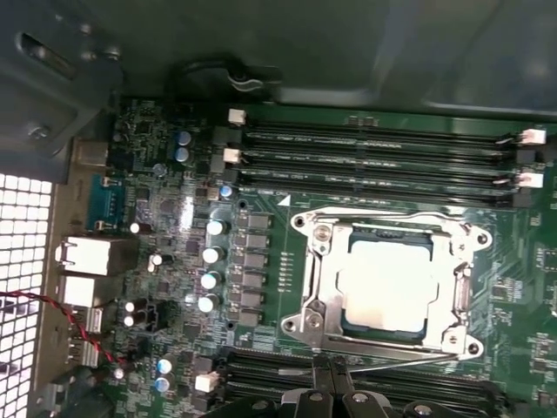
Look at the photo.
**Question:** How far away does the silver cpu cover near (316,286) sit from the point where this was shot? No need to be exact.
**Answer:** About 18 centimeters

**Question:** Depth of the surface at (197,64) from the viewer? No need to be exact.
**Answer:** About 16 centimeters

**Question:** How far apart, point to point, are the silver cpu cover near (316,286) and the surface at (129,144)? No need to be exact.
**Answer:** About 13 centimeters

**Question:** Looking at this photo, would you say the surface at (129,144) is nearer to the camera than the surface at (352,84)? (Y/N)
**Answer:** N

**Question:** What's the range from the camera to the surface at (55,263)? No need to be exact.
**Answer:** About 17 centimeters

**Question:** In terms of distance from the camera, does the surface at (490,78) exceed the surface at (102,320)? (Y/N)
**Answer:** N

**Question:** How far from the camera would you say the surface at (229,376) is? No need to be exact.
**Answer:** About 18 centimeters

